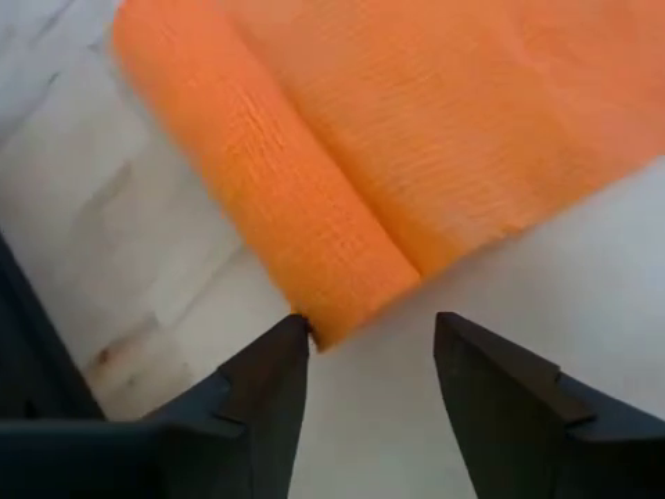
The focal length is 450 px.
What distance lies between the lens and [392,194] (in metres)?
0.117

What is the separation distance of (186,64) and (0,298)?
0.095m

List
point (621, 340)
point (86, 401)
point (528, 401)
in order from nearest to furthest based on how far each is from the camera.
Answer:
point (528, 401)
point (621, 340)
point (86, 401)

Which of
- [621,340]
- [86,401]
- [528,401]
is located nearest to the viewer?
[528,401]

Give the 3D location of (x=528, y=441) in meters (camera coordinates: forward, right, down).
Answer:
(0.064, 0.028, 0.027)

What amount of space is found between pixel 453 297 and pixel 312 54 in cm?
7.7

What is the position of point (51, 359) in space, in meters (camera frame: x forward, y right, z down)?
(0.135, -0.088, 0.034)

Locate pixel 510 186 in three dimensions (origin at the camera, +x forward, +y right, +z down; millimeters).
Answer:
(114, 45, -16)

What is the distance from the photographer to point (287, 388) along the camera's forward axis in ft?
0.255

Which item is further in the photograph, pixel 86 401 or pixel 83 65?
pixel 83 65

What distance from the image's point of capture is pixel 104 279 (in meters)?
0.153

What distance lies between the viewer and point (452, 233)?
0.114m

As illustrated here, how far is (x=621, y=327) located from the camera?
0.110 meters

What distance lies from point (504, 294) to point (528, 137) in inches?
1.58

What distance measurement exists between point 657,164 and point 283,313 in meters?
0.104

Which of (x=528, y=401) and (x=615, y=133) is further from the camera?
(x=615, y=133)

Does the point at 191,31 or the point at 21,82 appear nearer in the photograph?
the point at 191,31

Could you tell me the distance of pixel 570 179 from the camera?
113mm

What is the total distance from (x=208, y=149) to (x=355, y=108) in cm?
4.2

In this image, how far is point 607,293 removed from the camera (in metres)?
0.112

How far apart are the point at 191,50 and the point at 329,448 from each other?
0.119 meters

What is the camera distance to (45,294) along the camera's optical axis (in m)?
0.159

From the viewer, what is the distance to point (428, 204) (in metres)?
0.116
